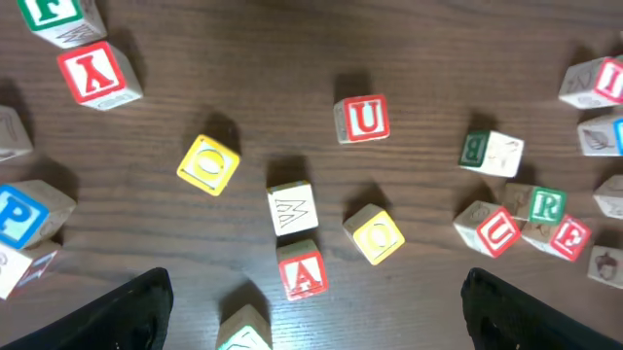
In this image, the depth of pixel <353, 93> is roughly 246 mm.
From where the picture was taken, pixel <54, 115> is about 211 mm away.
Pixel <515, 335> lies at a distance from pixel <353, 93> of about 204 mm.
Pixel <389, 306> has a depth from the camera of 264 mm.
